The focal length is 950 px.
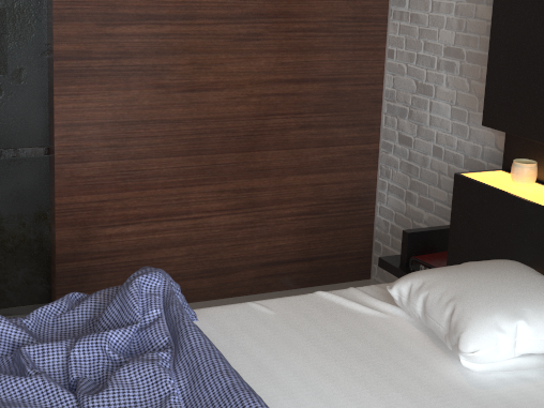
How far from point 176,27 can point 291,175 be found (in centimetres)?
86

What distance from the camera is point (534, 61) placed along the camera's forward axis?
10.3ft

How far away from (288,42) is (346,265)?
1108mm

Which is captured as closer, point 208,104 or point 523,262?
point 523,262

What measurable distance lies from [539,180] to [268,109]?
1.25 metres

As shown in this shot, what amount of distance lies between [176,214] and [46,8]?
1.01 m

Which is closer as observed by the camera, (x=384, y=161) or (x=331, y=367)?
(x=331, y=367)

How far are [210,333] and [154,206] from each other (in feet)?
4.21

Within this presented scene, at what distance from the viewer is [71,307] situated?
2.64m

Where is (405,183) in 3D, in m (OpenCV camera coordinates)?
(0.59, -0.09, 4.22)

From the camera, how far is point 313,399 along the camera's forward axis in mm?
2409

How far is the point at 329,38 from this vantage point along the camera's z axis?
4.12 meters

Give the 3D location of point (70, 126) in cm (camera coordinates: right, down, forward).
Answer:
(-80, -31, 371)

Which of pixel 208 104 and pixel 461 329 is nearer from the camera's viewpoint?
pixel 461 329

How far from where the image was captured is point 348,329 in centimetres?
285

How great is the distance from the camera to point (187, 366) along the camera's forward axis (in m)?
2.19

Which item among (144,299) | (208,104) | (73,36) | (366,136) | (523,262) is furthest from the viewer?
(366,136)

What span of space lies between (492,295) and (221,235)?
66.2 inches

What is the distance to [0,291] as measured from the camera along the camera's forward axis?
3.87 metres

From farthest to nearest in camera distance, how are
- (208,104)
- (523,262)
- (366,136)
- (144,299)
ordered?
(366,136) → (208,104) → (523,262) → (144,299)

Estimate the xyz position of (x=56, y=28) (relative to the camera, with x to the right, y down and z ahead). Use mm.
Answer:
(-830, -675, 3586)

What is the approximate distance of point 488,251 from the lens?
327cm

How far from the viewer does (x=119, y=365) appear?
2.29 m
